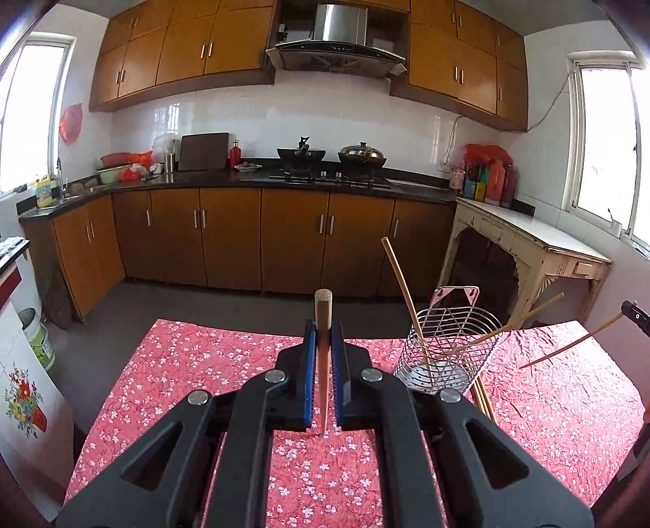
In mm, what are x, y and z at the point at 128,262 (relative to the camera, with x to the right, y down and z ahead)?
(-1454, -14, 1441)

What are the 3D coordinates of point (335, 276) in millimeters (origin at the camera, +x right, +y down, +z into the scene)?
(68, 76, 1546)

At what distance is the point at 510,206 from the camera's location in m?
1.575

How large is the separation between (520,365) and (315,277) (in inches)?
49.86

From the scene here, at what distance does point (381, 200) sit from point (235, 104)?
131.7 cm

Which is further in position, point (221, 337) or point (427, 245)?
point (427, 245)

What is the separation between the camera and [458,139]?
168.9cm

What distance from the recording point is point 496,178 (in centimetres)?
145.2

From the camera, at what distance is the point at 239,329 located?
4.215 feet

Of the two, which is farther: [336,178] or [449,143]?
[449,143]

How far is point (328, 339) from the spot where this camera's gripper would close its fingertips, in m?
0.019

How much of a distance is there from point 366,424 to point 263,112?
77.58 inches

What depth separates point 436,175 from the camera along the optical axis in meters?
1.827

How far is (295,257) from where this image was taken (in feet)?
4.849

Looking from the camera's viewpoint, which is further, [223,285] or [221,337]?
[223,285]

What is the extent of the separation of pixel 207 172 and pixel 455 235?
1680 millimetres

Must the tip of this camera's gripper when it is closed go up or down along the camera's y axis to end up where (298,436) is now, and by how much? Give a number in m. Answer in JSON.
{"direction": "down", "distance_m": 0.183}

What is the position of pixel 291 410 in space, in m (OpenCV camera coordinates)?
(-0.010, 0.043, 0.064)

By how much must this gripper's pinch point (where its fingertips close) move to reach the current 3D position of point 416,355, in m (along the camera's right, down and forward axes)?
(0.161, 0.124, 0.265)

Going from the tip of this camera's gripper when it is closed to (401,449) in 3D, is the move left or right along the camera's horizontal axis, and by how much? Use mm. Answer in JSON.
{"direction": "right", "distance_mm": 18}

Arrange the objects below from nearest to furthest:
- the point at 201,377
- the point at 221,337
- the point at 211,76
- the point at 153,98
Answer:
the point at 201,377 < the point at 221,337 < the point at 211,76 < the point at 153,98

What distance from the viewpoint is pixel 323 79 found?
148.9 cm

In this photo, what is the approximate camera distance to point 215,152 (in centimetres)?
161.8

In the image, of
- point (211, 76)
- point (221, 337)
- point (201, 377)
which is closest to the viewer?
point (201, 377)

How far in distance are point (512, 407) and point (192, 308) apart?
61.89 inches

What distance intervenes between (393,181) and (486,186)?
0.761 m

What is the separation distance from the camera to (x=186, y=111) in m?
1.511
